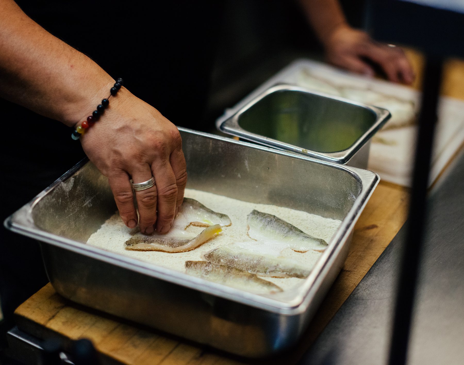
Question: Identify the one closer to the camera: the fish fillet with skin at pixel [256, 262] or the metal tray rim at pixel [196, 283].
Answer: metal tray rim

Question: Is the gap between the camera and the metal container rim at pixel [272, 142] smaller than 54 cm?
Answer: No.

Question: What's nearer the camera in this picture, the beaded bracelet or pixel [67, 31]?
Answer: beaded bracelet

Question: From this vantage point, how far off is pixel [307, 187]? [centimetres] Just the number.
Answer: 73.5

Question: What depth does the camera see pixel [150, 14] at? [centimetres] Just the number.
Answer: 79.4

